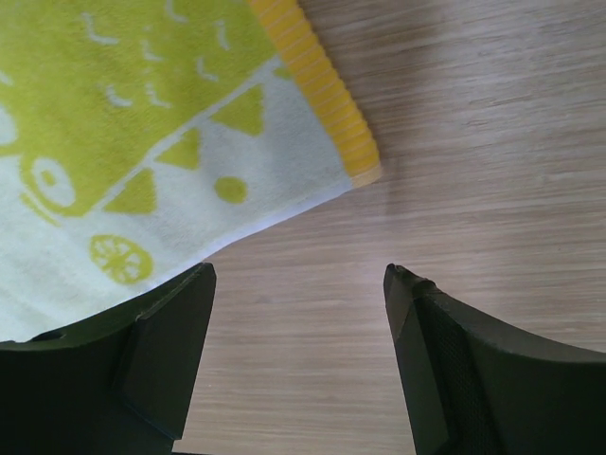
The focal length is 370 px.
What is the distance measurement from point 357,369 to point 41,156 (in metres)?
0.217

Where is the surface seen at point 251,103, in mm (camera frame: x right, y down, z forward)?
(-20, -46, 138)

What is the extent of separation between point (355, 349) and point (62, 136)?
0.639 ft

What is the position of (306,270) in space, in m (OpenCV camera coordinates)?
(0.001, 0.023, 0.194)

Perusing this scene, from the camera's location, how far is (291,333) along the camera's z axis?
9.14 inches

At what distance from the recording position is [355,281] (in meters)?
0.194

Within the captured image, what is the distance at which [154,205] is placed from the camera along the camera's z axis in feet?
0.580

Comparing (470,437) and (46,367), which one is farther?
(470,437)

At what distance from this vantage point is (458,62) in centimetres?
12.1

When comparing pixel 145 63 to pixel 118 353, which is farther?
pixel 145 63

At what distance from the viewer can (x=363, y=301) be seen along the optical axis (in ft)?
0.668

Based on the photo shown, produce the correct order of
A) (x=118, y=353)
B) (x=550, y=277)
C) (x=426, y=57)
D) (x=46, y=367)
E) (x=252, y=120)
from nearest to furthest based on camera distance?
(x=46, y=367) → (x=118, y=353) → (x=426, y=57) → (x=252, y=120) → (x=550, y=277)

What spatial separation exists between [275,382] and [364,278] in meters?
0.132

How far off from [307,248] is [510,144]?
9.8 centimetres

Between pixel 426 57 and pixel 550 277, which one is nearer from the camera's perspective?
pixel 426 57

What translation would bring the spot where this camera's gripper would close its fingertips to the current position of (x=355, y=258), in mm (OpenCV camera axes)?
(28, -3, 35)

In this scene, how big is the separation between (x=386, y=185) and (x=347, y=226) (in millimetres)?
28

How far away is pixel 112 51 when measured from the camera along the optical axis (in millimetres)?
134

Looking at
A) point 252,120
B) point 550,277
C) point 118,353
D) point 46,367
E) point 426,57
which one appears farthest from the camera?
point 550,277

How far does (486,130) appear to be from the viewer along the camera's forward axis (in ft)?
0.441

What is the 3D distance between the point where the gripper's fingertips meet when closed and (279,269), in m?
0.049

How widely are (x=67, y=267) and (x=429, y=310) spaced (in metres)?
0.188

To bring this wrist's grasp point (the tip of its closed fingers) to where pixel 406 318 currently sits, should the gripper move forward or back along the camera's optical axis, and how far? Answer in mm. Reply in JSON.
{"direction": "back", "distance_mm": 29}

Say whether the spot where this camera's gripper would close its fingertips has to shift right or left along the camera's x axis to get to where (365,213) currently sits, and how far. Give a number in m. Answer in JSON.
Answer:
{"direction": "right", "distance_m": 0.030}

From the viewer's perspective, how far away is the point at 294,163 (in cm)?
15.2

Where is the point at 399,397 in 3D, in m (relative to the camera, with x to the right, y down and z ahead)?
(0.068, 0.122, 0.265)

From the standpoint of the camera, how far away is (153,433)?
0.092m
